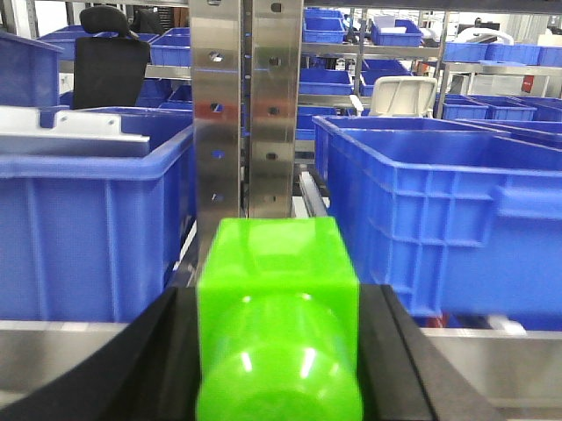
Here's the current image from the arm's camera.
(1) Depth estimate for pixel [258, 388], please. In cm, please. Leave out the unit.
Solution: 7.7
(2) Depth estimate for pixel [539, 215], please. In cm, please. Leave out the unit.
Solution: 41.2
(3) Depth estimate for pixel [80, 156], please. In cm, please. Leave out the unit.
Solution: 38.6
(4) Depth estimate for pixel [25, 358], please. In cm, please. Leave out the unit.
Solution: 41.1
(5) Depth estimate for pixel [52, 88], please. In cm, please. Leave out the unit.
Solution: 95.6
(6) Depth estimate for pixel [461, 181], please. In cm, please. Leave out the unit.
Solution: 41.1
